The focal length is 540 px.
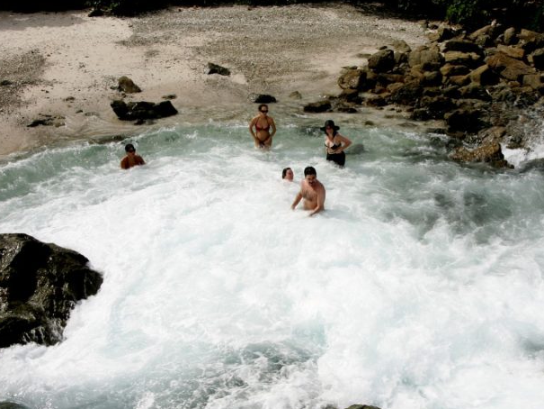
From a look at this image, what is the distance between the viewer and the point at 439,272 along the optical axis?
9.00m

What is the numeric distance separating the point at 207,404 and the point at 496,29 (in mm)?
17432

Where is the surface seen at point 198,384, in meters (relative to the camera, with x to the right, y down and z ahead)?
(-0.94, 2.32, 7.14)

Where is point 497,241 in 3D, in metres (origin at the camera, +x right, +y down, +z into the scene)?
(4.21, 0.70, 9.82)

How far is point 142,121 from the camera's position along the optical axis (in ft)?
50.2

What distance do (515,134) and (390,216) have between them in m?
5.01

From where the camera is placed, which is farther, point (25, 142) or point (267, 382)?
point (25, 142)

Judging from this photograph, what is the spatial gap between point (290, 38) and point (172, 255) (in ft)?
43.7

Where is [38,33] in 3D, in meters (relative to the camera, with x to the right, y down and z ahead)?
(-8.56, -6.29, 20.90)

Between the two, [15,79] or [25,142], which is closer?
[25,142]

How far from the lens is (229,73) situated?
59.0 ft

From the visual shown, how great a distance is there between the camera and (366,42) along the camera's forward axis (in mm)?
20155

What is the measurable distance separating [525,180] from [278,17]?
14553 millimetres

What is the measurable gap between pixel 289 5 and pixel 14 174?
616 inches

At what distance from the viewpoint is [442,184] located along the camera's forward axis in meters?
11.9

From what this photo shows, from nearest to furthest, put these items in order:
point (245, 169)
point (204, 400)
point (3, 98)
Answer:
point (204, 400)
point (245, 169)
point (3, 98)

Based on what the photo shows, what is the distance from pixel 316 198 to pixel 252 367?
4.16 metres

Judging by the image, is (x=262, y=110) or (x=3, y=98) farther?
(x=3, y=98)

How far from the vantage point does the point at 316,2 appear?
24.9m

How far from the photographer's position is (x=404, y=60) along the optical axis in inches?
703

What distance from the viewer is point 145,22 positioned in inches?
874

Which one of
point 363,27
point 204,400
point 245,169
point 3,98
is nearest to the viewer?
point 204,400

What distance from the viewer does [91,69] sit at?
18.0 metres
